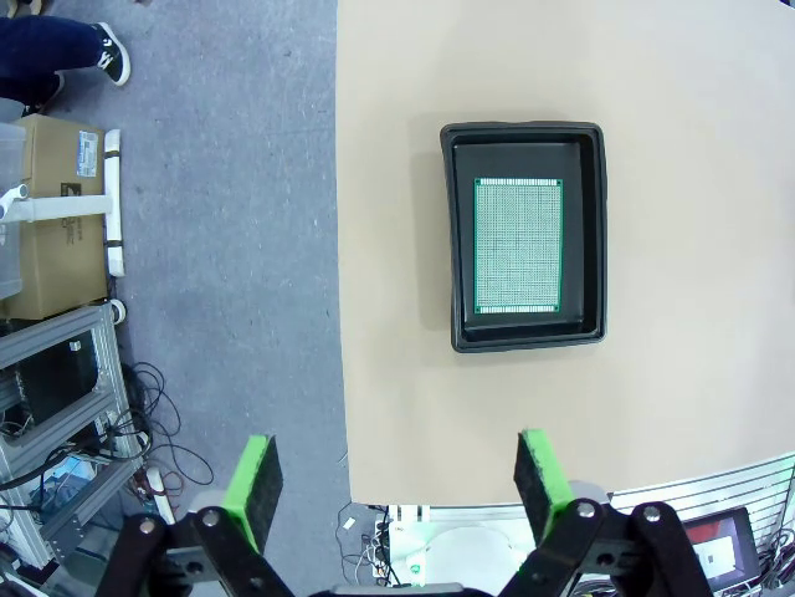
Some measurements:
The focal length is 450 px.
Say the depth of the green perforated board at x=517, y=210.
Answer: 377 mm.
